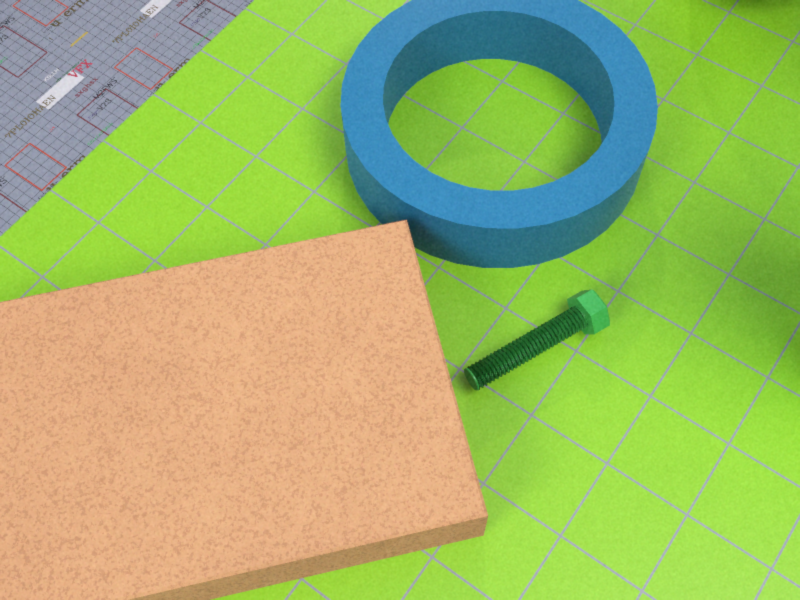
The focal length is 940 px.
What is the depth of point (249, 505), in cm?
24.9
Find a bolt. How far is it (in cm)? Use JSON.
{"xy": [542, 338], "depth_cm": 28.4}
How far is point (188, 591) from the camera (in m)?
0.245
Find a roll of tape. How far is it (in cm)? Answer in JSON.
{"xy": [498, 215], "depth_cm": 28.8}
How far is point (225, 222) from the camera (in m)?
0.317
